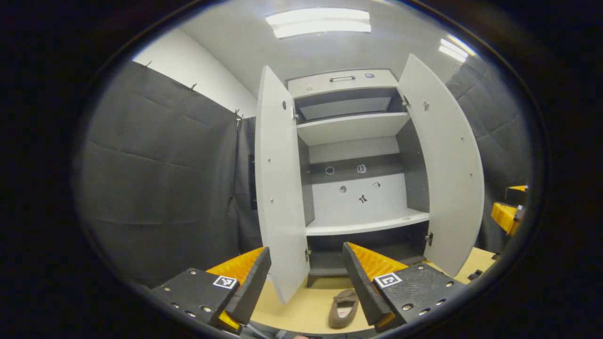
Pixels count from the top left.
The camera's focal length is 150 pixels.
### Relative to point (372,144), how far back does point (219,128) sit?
43.8 centimetres.

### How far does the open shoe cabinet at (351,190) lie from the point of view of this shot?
70.5 centimetres, roughly.

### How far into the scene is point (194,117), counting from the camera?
I'd estimate 86.0 centimetres.

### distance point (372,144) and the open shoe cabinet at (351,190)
28.8 centimetres

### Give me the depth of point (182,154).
Close to 74.7 centimetres.

